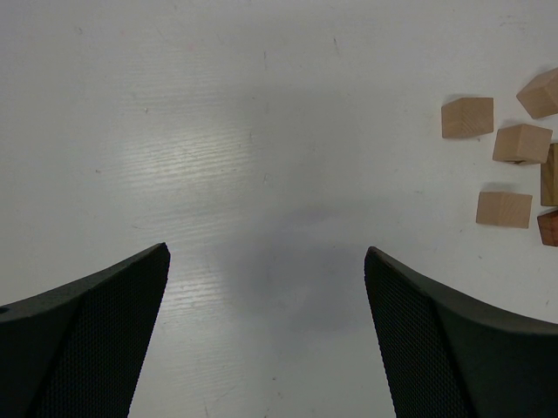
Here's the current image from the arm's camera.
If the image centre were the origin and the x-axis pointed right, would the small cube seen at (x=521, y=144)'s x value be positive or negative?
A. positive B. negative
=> A
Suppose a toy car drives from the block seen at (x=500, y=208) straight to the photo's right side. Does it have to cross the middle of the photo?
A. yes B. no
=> B
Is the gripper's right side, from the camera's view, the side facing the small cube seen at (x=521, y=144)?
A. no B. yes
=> B
